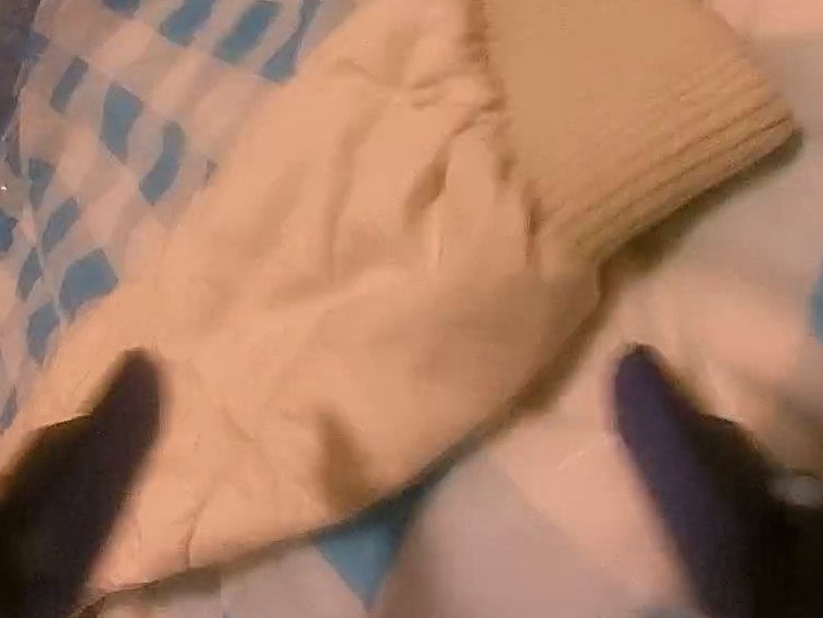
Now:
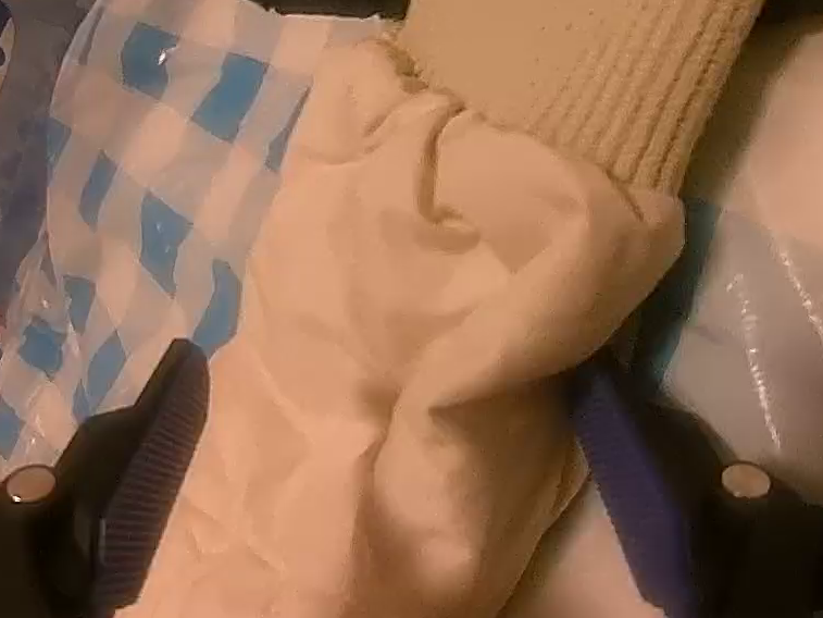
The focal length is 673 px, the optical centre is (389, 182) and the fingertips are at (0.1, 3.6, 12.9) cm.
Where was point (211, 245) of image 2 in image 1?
[161, 115]
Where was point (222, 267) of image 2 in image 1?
[171, 129]
